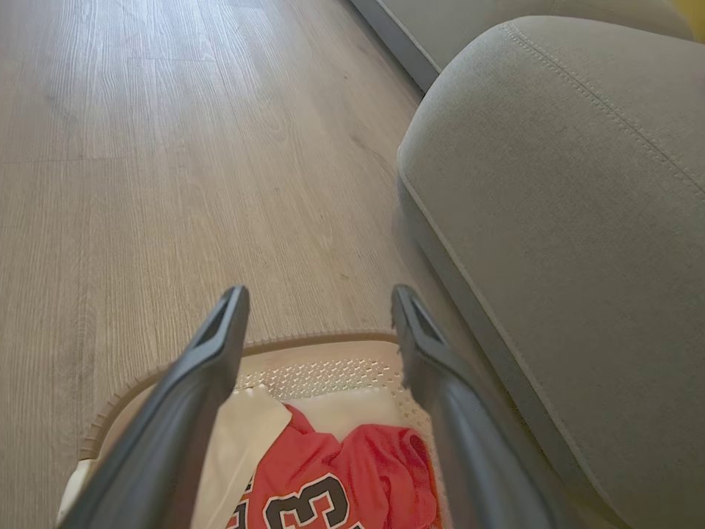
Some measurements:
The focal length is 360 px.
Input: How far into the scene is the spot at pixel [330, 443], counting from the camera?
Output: About 0.341 m from the camera.
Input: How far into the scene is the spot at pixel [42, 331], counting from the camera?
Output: About 0.378 m from the camera.
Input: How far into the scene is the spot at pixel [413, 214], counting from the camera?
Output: About 0.530 m from the camera.
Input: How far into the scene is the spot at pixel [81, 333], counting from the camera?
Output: About 0.390 m from the camera.
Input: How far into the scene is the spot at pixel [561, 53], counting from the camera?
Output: About 0.361 m from the camera.
